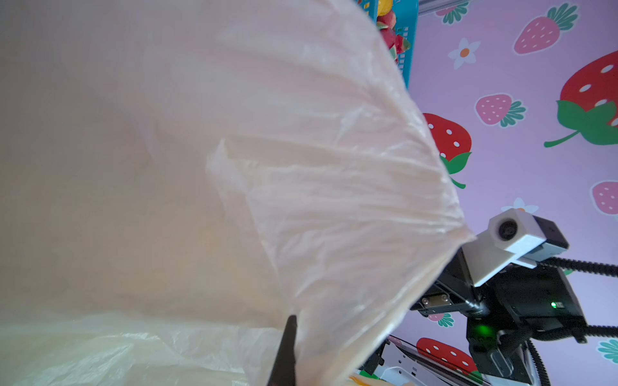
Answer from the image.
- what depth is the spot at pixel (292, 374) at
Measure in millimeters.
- 66 mm.
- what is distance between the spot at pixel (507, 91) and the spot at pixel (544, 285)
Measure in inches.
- 19.9 in.
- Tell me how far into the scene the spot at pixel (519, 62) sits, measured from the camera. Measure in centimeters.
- 50.0 cm.
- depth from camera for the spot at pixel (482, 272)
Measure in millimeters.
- 211 mm.
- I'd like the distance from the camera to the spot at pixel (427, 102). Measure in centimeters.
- 61.8 cm.
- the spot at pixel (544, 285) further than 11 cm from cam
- Yes.
